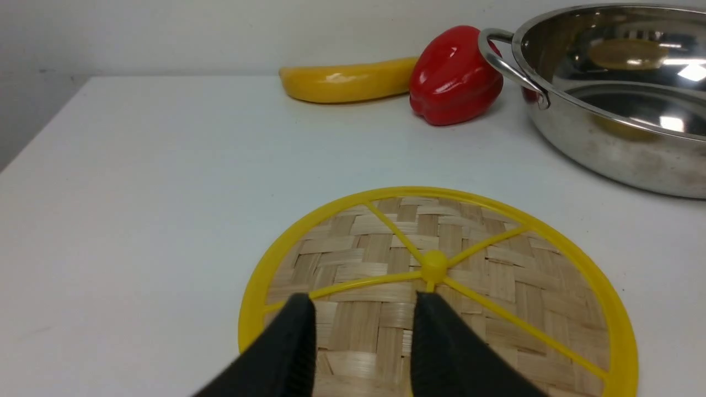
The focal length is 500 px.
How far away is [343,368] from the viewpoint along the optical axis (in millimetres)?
255

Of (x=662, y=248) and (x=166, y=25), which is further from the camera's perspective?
(x=166, y=25)

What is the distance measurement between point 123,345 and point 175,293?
42 mm

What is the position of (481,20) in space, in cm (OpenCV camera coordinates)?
(13.4, -19.6, 53.1)

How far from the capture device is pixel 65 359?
0.272 meters

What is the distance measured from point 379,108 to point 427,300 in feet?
1.343

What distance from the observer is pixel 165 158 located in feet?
1.406

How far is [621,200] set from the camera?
0.383 meters

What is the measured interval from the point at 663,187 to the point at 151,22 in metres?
0.500

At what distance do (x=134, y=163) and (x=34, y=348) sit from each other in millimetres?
185

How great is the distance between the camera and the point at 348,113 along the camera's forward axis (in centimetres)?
49.3

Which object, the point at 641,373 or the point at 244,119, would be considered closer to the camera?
the point at 641,373

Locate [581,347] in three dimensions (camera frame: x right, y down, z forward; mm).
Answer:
(120, 76, 266)

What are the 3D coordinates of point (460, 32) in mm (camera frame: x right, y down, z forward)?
(98, -161, 467)

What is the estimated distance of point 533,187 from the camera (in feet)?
1.301

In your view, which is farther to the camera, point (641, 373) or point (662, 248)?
point (662, 248)

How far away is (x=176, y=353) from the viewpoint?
0.276 meters

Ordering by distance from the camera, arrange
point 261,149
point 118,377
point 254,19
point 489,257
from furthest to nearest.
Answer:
point 254,19, point 261,149, point 489,257, point 118,377

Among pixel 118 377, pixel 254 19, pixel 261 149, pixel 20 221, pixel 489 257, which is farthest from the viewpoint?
pixel 254 19

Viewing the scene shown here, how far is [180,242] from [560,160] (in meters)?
0.314

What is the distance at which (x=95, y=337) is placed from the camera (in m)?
0.284

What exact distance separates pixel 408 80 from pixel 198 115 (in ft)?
0.693

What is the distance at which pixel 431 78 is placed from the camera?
451 mm
